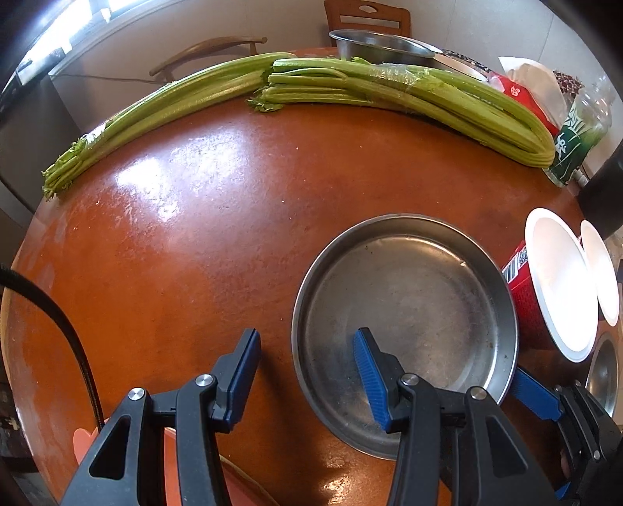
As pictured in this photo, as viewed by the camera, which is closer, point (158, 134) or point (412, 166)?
point (412, 166)

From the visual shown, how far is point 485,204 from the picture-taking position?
0.168m

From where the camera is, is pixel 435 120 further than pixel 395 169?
Yes

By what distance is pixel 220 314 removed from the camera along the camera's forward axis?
134 mm

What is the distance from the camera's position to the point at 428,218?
13.3cm

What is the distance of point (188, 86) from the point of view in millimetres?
195

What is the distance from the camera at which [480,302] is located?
12.3cm

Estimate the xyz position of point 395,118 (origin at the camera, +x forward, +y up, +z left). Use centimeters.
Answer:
(21.3, 17.1, -9.6)

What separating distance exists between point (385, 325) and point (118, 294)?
18.8cm

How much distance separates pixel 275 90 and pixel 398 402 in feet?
0.938

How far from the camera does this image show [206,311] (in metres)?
0.134

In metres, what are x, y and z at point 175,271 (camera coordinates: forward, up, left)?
(0.145, 0.000, 0.091)

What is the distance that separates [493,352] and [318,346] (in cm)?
10.9

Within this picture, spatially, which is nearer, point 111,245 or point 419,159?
point 111,245

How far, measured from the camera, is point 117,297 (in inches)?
5.37

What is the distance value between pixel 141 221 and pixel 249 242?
106mm

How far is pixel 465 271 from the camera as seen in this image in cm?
13.2
